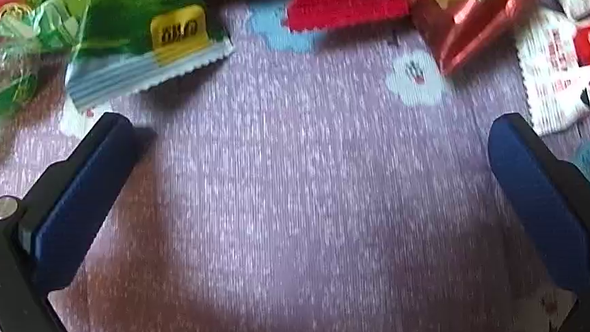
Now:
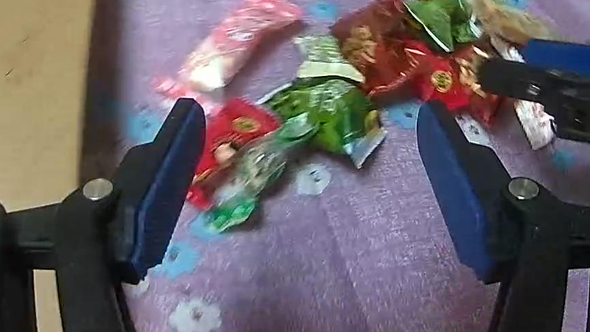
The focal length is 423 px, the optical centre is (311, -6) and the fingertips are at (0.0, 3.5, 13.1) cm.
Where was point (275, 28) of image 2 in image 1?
out of view
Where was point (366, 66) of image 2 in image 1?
out of view
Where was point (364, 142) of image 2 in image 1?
[143, 63]
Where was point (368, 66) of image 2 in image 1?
out of view
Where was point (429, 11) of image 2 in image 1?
out of view
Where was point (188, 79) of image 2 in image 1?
out of view
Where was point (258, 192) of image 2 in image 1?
[1, 114]
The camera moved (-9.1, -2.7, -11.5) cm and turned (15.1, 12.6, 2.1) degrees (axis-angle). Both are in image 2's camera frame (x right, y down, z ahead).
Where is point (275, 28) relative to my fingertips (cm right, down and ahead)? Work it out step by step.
Same point in image 1: out of view, so can't triangulate
Depth ~ 25.9 cm
Right of the camera = (x - centre x) * depth / focal length = (275 - 311) * 25.9 / 423 = -2.2 cm
Down from the camera = (y - centre y) * depth / focal length = (28 - (-6)) * 25.9 / 423 = 2.1 cm
Offset = (right, down, depth) - fingertips = (-2.2, 2.1, 25.9) - (0.0, 3.5, 13.1) = (-2.2, -1.4, 12.8) cm
Between the fingers? no
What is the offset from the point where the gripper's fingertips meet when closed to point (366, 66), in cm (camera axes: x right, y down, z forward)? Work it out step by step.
Same point in image 1: out of view, so can't triangulate
Depth ~ 23.0 cm
Right of the camera = (x - centre x) * depth / focal length = (366 - 311) * 23.0 / 423 = 3.0 cm
Down from the camera = (y - centre y) * depth / focal length = (66 - (-6)) * 23.0 / 423 = 3.9 cm
Offset = (right, down, depth) - fingertips = (3.0, 3.9, 23.0) - (0.0, 3.5, 13.1) = (3.0, 0.4, 9.9) cm
Between the fingers? no
